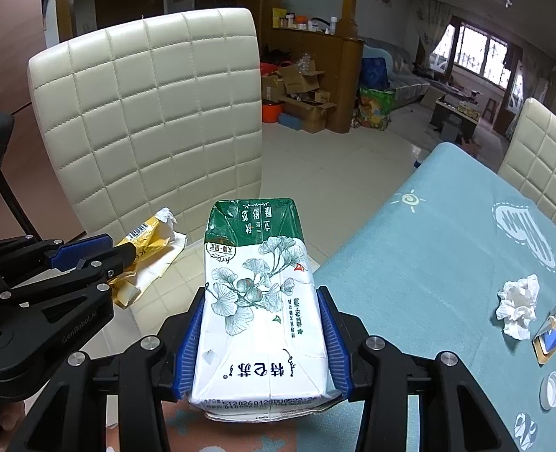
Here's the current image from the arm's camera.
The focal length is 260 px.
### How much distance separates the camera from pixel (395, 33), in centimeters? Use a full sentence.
The distance from the camera to pixel (395, 33) is 347.0 centimeters.

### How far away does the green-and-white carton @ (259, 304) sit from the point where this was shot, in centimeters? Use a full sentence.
Seen from the camera, the green-and-white carton @ (259, 304) lies at a depth of 10.4 centimeters.

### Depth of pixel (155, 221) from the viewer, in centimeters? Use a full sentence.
Measured from the camera, pixel (155, 221) is 18.9 centimeters away.

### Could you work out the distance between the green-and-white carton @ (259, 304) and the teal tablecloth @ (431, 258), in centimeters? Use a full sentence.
The segment joining the green-and-white carton @ (259, 304) and the teal tablecloth @ (431, 258) has a length of 19.0 centimeters.

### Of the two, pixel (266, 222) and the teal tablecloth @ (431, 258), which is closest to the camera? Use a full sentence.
Looking at pixel (266, 222) and the teal tablecloth @ (431, 258), what sits nearer the lens is pixel (266, 222).

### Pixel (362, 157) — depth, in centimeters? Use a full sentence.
The estimated depth of pixel (362, 157) from the camera is 184.9 centimeters.

